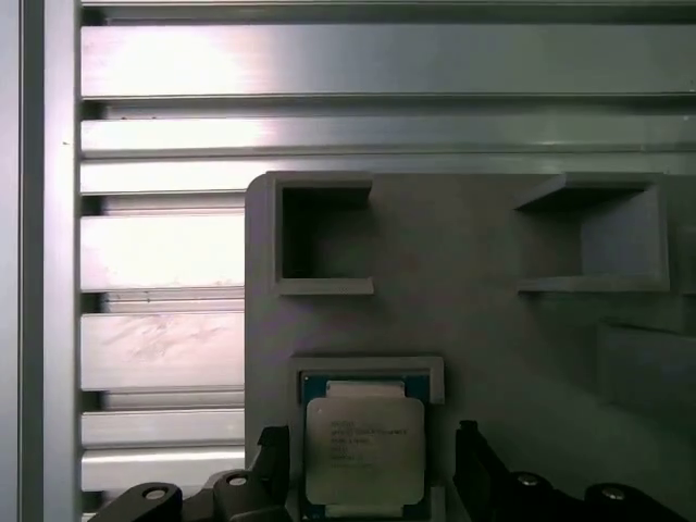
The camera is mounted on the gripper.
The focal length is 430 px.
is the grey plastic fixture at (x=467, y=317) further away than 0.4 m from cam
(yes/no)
No.

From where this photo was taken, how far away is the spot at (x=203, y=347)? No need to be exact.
18 cm.

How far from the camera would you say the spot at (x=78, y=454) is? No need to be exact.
17 cm.

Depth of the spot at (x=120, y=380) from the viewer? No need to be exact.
17 cm.

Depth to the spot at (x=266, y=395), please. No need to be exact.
17 cm.

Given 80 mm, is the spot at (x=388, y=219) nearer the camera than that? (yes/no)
No.

